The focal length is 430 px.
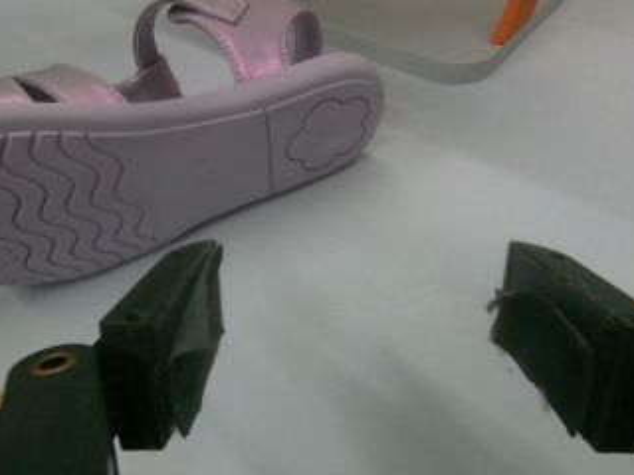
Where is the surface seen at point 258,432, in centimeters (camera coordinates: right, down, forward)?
(-1.8, 5.9, 13.1)

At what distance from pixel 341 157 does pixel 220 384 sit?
106mm

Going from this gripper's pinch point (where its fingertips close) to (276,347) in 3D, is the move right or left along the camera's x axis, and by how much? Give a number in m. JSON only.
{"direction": "left", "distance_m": 0.024}

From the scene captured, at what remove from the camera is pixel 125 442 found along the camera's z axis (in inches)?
2.70

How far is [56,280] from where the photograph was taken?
6.39 inches

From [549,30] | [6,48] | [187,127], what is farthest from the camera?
[6,48]

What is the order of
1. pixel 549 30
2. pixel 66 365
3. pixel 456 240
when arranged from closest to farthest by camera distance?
pixel 66 365, pixel 456 240, pixel 549 30

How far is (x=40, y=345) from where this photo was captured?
0.502 ft

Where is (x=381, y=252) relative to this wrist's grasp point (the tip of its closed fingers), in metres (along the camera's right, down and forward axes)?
(0.015, -0.001, 0.056)

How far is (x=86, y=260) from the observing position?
0.161m

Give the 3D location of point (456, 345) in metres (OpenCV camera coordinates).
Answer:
(0.047, 0.036, 0.144)

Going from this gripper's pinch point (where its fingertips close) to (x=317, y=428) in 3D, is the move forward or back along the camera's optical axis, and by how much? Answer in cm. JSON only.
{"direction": "forward", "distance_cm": 1.8}

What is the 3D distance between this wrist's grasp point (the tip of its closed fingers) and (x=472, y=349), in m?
0.060

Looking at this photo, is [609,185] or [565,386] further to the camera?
[609,185]

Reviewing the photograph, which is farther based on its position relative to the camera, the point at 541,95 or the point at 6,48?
the point at 6,48

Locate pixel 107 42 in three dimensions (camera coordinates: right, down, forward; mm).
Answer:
(-142, -133, 291)

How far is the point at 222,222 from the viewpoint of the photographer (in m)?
0.183

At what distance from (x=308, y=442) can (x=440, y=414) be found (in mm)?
41

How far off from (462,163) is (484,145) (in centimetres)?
1.7

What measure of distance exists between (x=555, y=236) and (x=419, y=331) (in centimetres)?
7.1

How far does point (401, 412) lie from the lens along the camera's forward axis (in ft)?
0.432

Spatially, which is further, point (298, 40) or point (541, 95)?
point (541, 95)

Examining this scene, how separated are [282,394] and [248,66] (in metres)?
0.114

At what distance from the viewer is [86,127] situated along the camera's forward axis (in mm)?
123

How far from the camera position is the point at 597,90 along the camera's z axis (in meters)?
0.224

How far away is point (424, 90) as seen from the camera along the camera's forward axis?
0.233 m

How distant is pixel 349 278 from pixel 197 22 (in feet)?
0.358
